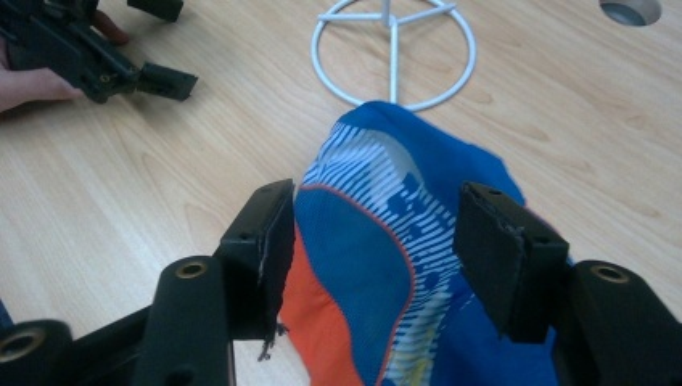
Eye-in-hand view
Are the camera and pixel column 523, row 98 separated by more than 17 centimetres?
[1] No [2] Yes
2
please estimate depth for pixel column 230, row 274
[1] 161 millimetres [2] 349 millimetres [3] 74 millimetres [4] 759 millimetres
3
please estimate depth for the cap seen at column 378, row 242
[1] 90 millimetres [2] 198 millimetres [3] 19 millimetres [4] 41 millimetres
2
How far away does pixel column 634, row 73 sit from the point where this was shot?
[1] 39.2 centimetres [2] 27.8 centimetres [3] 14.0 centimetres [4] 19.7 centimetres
2
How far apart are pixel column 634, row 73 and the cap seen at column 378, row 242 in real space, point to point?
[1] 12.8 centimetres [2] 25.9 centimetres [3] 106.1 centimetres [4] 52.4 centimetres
2
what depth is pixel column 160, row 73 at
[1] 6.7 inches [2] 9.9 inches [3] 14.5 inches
2
